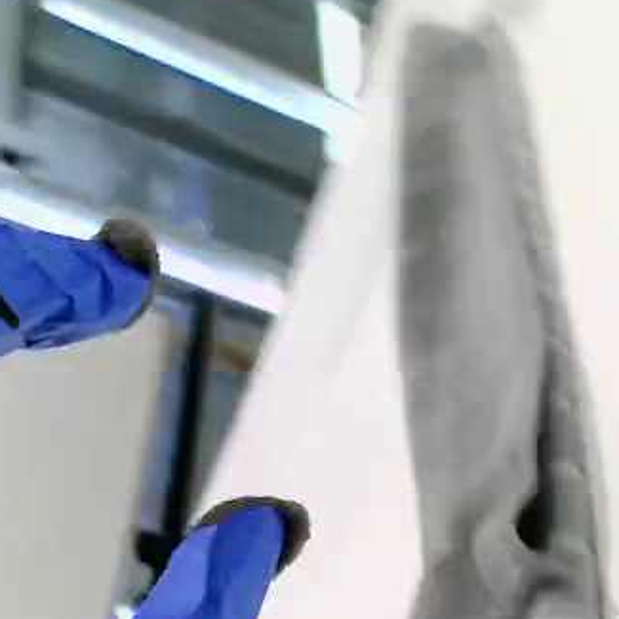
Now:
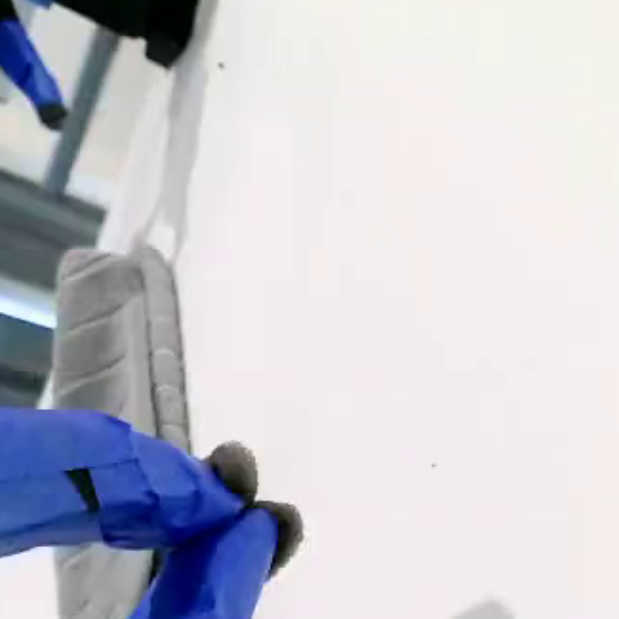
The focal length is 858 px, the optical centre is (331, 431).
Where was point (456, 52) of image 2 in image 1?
out of view
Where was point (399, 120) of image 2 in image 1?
out of view
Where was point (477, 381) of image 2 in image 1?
out of view
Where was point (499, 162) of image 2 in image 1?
out of view
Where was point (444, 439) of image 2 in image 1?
out of view
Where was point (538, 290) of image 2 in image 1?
out of view
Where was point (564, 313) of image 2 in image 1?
out of view
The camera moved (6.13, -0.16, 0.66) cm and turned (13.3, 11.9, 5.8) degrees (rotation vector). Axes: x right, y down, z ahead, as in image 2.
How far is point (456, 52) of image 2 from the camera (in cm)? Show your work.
Match in image 1: out of view, so can't triangulate
Depth ~ 21.4 cm
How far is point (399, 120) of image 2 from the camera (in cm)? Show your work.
Match in image 1: out of view, so can't triangulate
Depth ~ 23.4 cm
